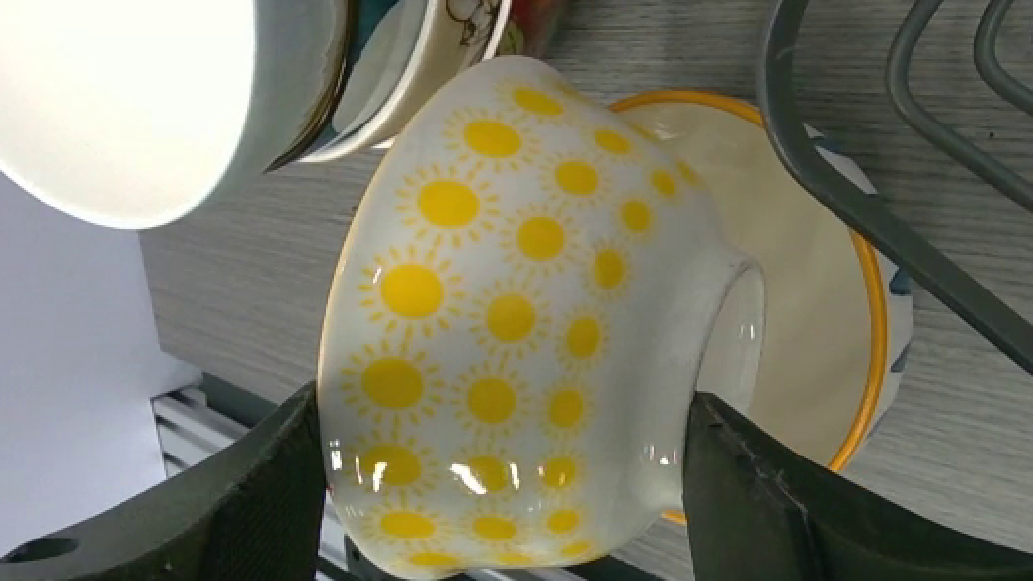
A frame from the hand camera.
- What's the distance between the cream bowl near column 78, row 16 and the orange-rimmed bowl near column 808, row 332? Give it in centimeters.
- 16.9 cm
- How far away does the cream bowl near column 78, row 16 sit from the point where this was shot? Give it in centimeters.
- 15.6 cm
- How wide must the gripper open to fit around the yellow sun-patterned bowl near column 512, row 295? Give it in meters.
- 0.069 m
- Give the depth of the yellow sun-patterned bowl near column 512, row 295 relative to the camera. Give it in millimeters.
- 123 mm
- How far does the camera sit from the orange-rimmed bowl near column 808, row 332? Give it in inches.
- 6.9 in
